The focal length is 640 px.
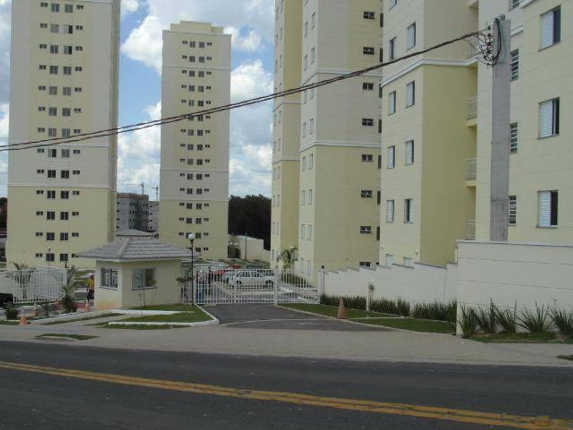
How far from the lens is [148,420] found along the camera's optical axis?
7445mm

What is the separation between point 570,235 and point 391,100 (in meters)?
16.1

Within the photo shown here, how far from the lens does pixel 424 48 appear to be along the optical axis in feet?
98.4

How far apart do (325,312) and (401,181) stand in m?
9.84

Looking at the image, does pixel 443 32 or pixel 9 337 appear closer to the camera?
pixel 9 337

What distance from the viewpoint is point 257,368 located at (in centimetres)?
1106

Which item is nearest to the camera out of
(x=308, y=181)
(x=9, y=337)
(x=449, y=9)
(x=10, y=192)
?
(x=9, y=337)

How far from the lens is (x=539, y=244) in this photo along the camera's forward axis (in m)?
13.0

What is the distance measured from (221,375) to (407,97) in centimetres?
2417

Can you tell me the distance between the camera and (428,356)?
11695 mm

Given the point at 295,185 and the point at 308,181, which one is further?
the point at 295,185

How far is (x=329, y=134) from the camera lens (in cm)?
4822

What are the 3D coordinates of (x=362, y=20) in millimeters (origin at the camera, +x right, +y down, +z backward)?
(5667, -14627, -48312)

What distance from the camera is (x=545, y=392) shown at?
8281 millimetres

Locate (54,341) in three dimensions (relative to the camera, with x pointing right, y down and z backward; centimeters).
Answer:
(-629, 341, -1741)

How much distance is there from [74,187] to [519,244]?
7198 centimetres

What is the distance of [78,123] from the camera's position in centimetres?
7806

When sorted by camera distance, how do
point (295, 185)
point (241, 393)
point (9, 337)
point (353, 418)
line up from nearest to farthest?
1. point (353, 418)
2. point (241, 393)
3. point (9, 337)
4. point (295, 185)

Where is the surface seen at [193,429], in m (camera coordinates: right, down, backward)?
(-1.00, 2.32, -6.95)

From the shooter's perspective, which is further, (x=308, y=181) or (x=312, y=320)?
(x=308, y=181)

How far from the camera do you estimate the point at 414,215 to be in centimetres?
3086

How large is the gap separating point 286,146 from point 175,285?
3573 cm

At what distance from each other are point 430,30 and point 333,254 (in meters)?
22.6
